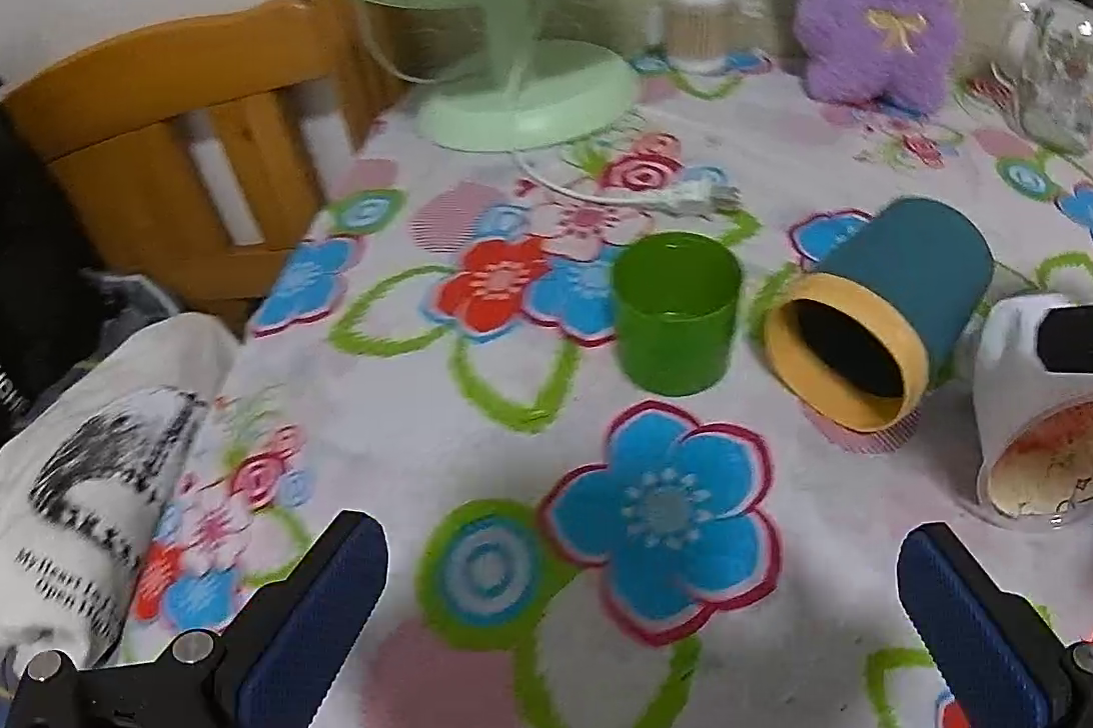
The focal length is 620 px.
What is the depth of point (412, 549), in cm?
20.6
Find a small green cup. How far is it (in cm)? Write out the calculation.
Position in the image: (674, 282)
Opposite edges: (677, 232), (677, 396)
Apparent size = 396 - 232 = 164 px
Physical size: about 6.7 cm
Distance from the camera = focal length * physical size / apparent size = 620 * 6.7 / 164 = 25.3 cm
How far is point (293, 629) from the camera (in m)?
0.072
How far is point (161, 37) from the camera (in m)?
0.414
